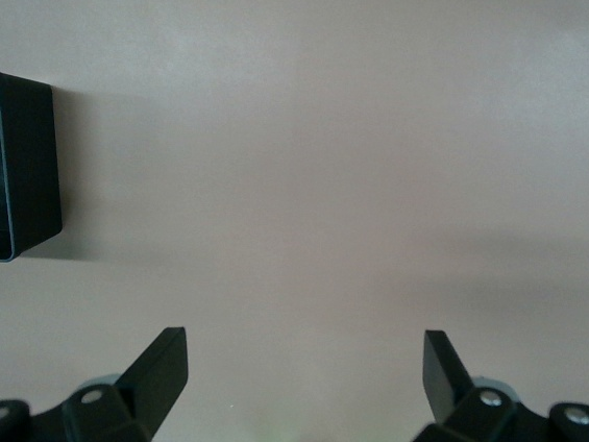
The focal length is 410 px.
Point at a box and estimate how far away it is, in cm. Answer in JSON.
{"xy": [26, 165], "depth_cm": 51.8}
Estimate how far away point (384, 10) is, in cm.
53.8
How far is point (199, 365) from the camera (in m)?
0.64
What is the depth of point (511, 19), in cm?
53.5
